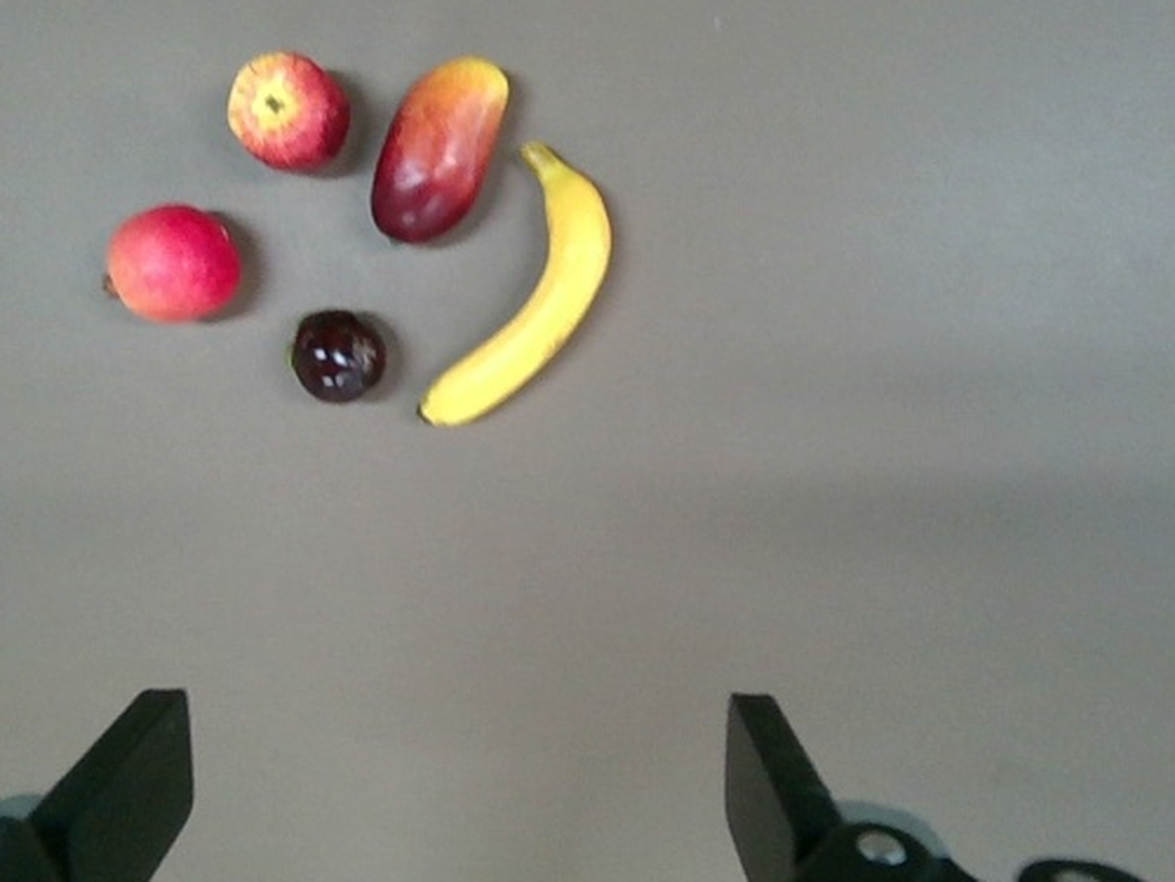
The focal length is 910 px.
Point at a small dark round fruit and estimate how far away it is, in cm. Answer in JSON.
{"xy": [337, 358], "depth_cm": 56.8}
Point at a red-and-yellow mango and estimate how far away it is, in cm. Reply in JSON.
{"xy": [438, 147], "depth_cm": 54.0}
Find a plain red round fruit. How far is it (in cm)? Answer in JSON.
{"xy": [175, 259], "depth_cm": 55.9}
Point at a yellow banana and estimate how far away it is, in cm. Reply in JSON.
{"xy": [539, 302], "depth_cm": 56.6}
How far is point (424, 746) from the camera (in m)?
0.647
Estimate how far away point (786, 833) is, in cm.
11.7
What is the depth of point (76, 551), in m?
0.656
